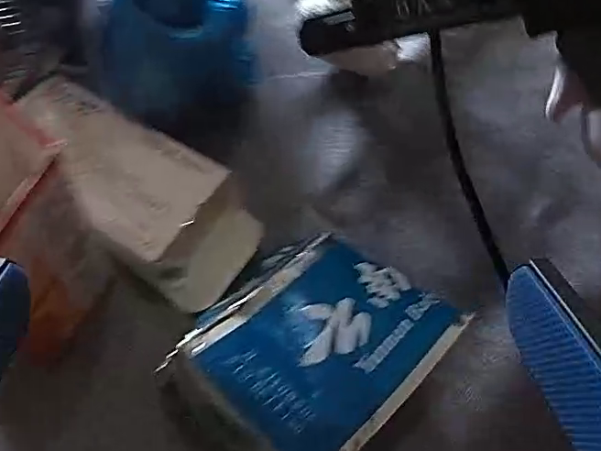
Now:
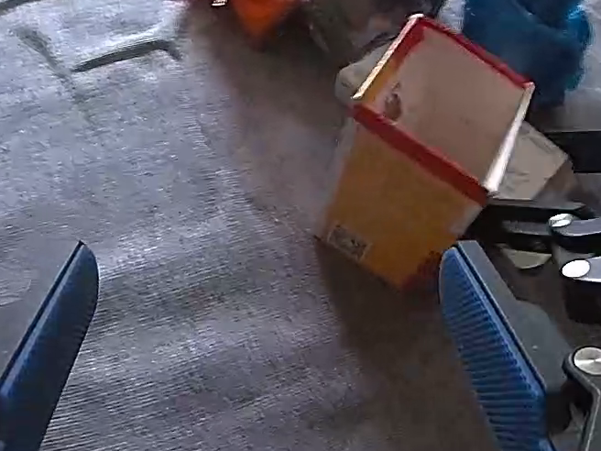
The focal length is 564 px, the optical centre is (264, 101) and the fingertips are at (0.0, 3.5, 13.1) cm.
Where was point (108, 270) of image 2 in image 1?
out of view
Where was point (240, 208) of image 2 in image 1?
out of view
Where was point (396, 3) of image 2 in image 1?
[12, 47]
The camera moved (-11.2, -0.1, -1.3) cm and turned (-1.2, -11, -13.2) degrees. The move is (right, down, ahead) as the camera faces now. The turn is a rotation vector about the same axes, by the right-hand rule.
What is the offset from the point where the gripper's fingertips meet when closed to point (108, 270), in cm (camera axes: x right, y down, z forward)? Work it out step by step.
Same point in image 1: out of view, so can't triangulate
Depth: about 19.7 cm
Right of the camera: about -5.8 cm
Down from the camera: about 6.3 cm
From the fingertips = (right, down, depth) - fingertips = (-5.8, 6.3, 19.7) - (0.0, 3.5, 13.1) = (-5.8, 2.8, 6.6) cm
Would closing now pinch that exact spot? no
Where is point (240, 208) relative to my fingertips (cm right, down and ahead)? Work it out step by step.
Same point in image 1: out of view, so can't triangulate
Depth: about 21.9 cm
Right of the camera = (x - centre x) * depth / focal length = (240 - 264) * 21.9 / 564 = -0.9 cm
Down from the camera = (y - centre y) * depth / focal length = (208 - 101) * 21.9 / 564 = 4.2 cm
From the fingertips = (right, down, depth) - fingertips = (-0.9, 4.2, 21.9) - (0.0, 3.5, 13.1) = (-0.9, 0.7, 8.8) cm
Would closing now pinch that exact spot? no
